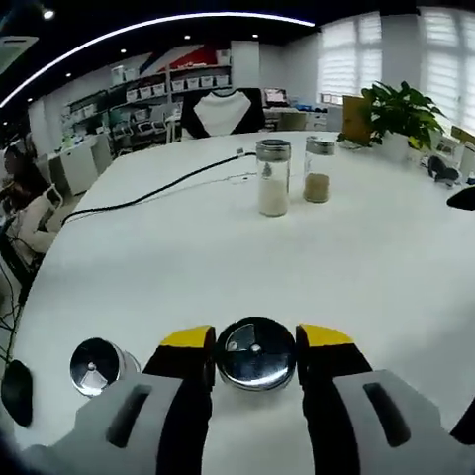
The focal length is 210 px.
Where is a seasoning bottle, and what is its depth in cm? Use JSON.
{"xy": [272, 152], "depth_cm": 28.1}
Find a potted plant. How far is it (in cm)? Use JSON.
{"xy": [402, 114], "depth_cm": 57.3}
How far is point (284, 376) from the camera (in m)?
0.087
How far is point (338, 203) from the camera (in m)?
0.389
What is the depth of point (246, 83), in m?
3.808
